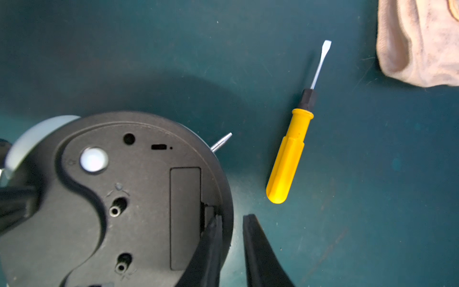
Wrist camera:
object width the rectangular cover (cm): 1.8
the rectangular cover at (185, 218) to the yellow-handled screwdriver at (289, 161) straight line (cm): 9.7
